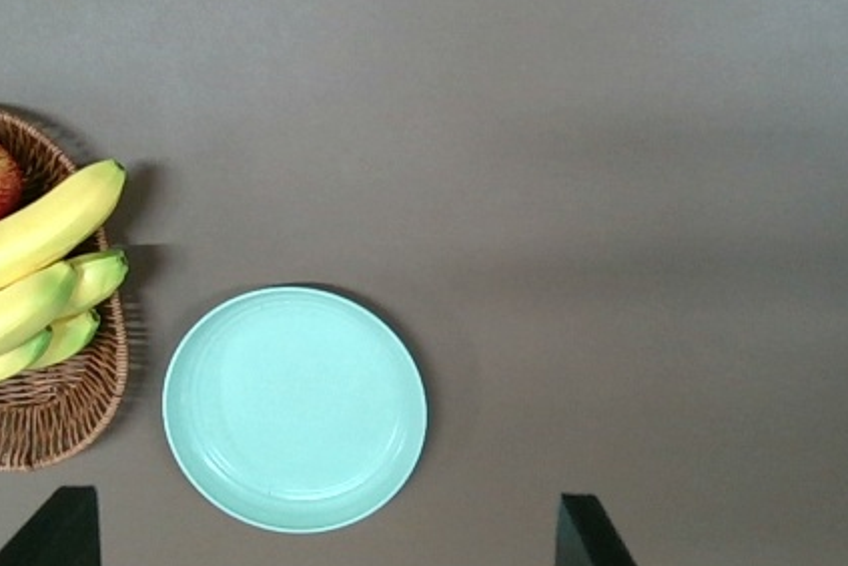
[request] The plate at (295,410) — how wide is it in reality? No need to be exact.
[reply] 20 cm
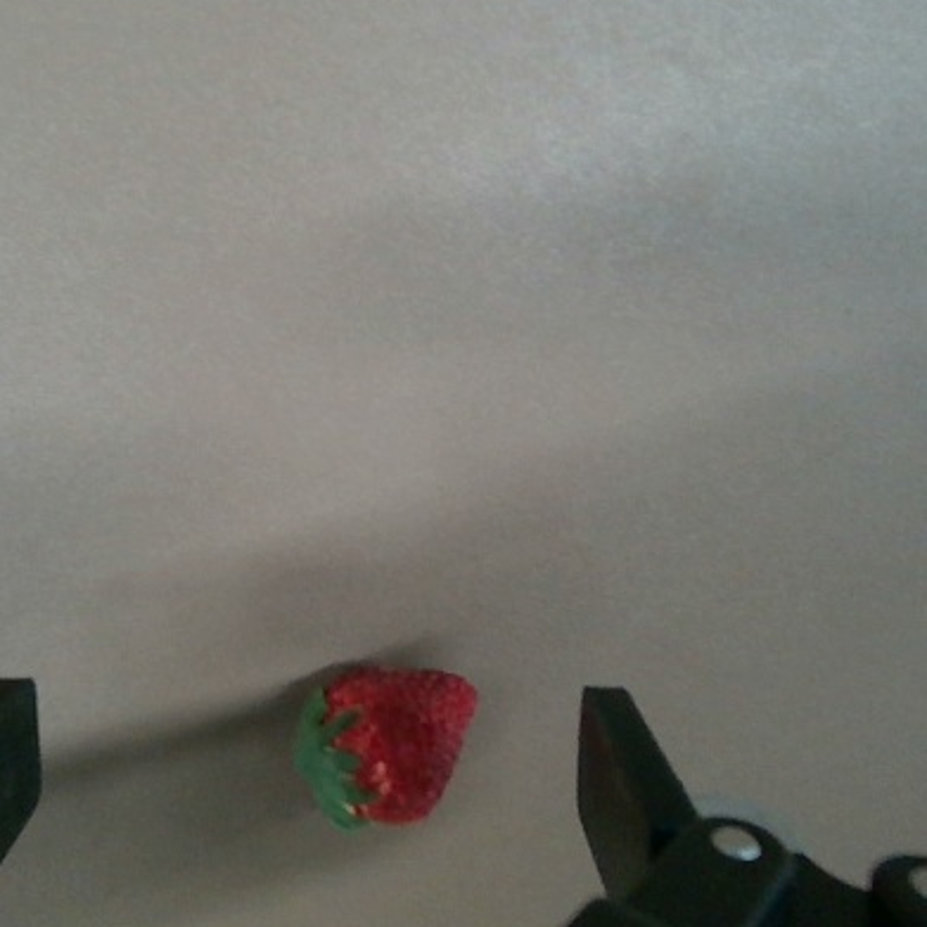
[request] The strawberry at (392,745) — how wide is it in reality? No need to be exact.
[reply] 3 cm
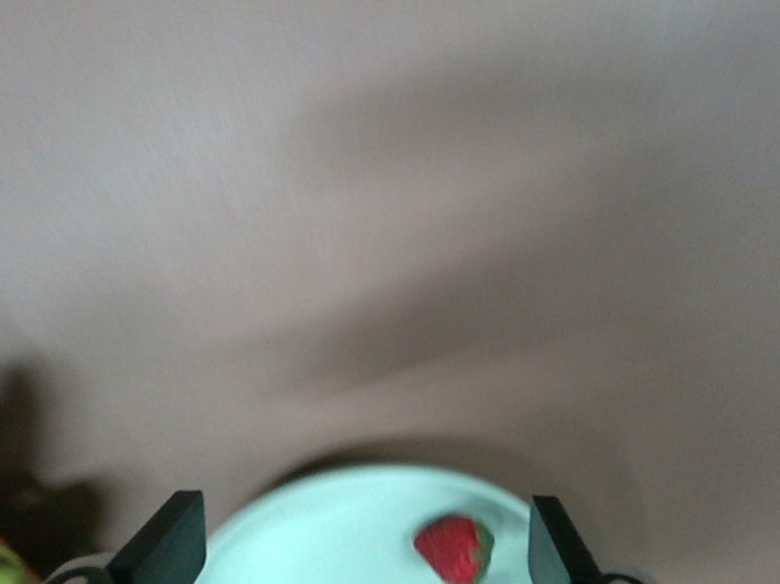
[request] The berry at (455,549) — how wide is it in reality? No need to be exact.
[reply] 3 cm
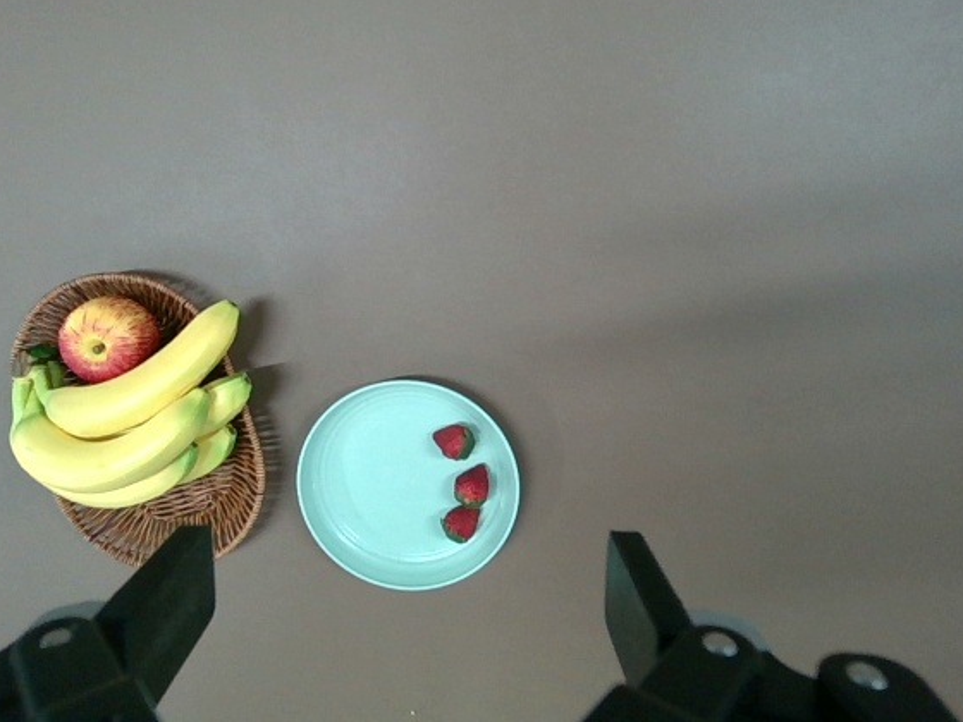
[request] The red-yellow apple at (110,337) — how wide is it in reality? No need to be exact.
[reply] 8 cm
